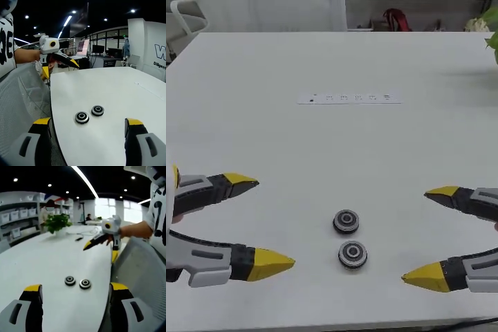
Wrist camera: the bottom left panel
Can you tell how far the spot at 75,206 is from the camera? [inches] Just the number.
171.2
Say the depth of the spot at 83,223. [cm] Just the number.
212.6
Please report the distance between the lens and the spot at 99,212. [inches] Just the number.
163.8
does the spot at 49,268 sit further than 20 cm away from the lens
yep
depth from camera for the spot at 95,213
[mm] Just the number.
4310
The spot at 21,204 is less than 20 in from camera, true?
nope
